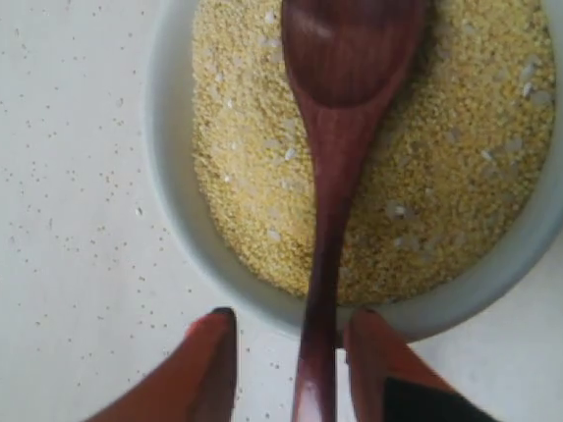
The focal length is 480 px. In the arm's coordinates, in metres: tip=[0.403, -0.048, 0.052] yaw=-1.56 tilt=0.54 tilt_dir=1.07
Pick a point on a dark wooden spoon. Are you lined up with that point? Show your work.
Dark wooden spoon: at (337, 147)
Where the gripper would land: (306, 335)
Gap right in the picture ~ 0.004 m
Gap up in the picture ~ 0.048 m
Picture right, in the arm's axes = (cos(yaw), sin(yaw)) = (cos(-1.56), sin(-1.56)) = (0.011, -1.000)
Picture up, in the arm's axes = (-sin(yaw), cos(yaw)) = (1.000, 0.011)
Move = gap right * picture right + gap up * picture up = 0.004 * (0.011, -1.000) + 0.048 * (1.000, 0.011) = (0.048, -0.003) m
Target = tip + move = (0.403, -0.048) + (0.048, -0.003) = (0.451, -0.051) m
Distance to move = sqrt(0.048**2 + (-0.003)**2) = 0.048 m
Lined up (within 0.02 m)? 0.048 >= 0.02, so no
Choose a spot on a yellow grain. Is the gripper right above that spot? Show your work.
Yellow grain: at (460, 177)
Where the gripper would land: (306, 335)
Gap right in the picture ~ 0.033 m
Gap up in the picture ~ 0.041 m
Picture right, in the arm's axes = (cos(yaw), sin(yaw)) = (cos(-1.56), sin(-1.56)) = (0.011, -1.000)
Picture up, in the arm's axes = (-sin(yaw), cos(yaw)) = (1.000, 0.011)
Move = gap right * picture right + gap up * picture up = 0.033 * (0.011, -1.000) + 0.041 * (1.000, 0.011) = (0.041, -0.033) m
Target = tip + move = (0.403, -0.048) + (0.041, -0.033) = (0.444, -0.081) m
Distance to move = sqrt(0.041**2 + (-0.033)**2) = 0.053 m
Lined up (within 0.02 m)? 0.053 >= 0.02, so no
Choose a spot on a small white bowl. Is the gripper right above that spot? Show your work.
Small white bowl: at (176, 206)
Where the gripper would land: (306, 335)
Gap right in the picture ~ -0.053 m
Gap up in the picture ~ 0.031 m
Picture right, in the arm's axes = (cos(yaw), sin(yaw)) = (cos(-1.56), sin(-1.56)) = (0.011, -1.000)
Picture up, in the arm's axes = (-sin(yaw), cos(yaw)) = (1.000, 0.011)
Move = gap right * picture right + gap up * picture up = -0.053 * (0.011, -1.000) + 0.031 * (1.000, 0.011) = (0.030, 0.053) m
Target = tip + move = (0.403, -0.048) + (0.030, 0.053) = (0.433, 0.005) m
Distance to move = sqrt(0.030**2 + 0.053**2) = 0.061 m
Lined up (within 0.02 m)? 0.061 >= 0.02, so no
